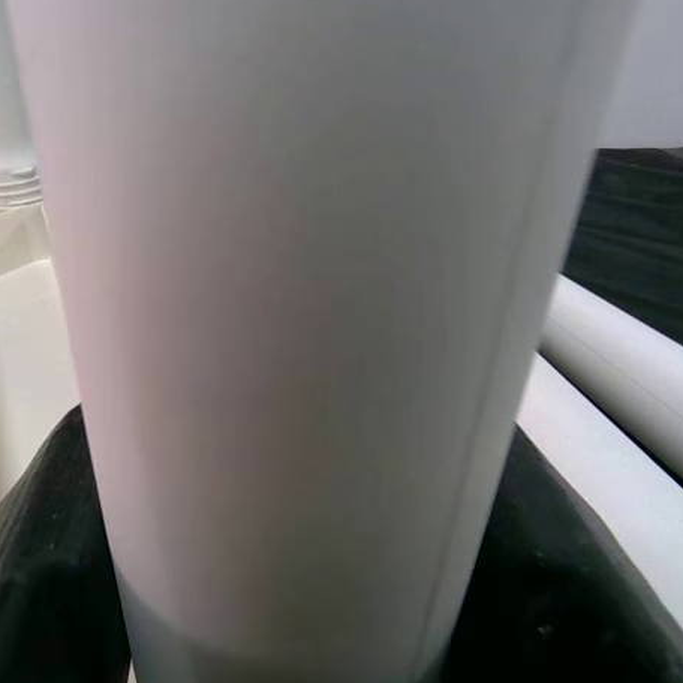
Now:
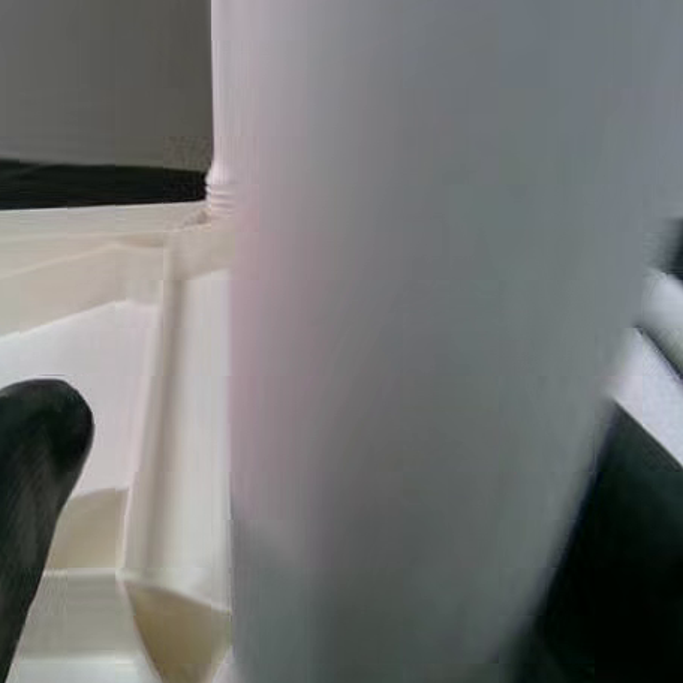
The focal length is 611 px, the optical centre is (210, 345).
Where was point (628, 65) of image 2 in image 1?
out of view
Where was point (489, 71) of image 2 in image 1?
out of view
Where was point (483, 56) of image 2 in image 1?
out of view
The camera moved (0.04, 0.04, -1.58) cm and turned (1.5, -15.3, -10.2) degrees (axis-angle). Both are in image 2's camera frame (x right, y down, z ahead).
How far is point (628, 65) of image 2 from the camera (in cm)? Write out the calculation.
Match in image 1: out of view, so can't triangulate
Depth: about 4.9 cm
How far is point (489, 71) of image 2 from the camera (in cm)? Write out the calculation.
Match in image 1: out of view, so can't triangulate
Depth: about 5.2 cm
